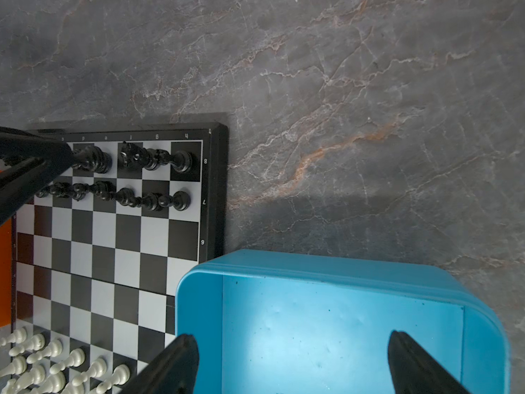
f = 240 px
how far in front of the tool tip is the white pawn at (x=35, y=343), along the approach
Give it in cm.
about 11.0 centimetres
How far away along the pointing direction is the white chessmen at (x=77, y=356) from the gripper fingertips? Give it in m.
about 0.092 metres
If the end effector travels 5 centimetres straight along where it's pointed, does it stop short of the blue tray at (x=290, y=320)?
yes
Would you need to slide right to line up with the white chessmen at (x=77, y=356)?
no
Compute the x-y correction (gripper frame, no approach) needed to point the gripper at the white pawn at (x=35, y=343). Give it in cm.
27.8 centimetres to the left / 15.1 centimetres down
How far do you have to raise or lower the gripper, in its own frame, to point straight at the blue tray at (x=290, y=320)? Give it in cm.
7.4 centimetres down
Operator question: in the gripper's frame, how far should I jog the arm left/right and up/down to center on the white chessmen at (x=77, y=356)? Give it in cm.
21.6 centimetres to the left / 14.6 centimetres down
